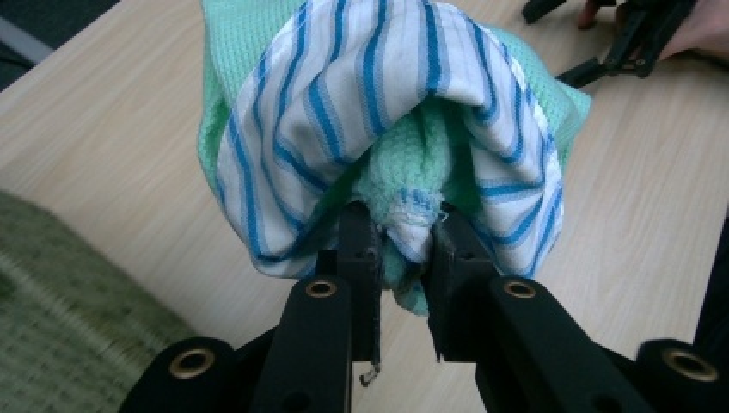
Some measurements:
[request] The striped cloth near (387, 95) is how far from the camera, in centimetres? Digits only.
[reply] 7.1
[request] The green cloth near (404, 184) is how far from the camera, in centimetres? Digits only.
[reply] 8.9
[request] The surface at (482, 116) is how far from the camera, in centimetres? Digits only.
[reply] 7.4
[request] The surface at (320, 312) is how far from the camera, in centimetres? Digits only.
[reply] 6.4
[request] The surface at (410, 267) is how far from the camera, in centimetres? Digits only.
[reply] 9.4
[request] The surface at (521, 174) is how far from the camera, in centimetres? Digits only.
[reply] 8.3
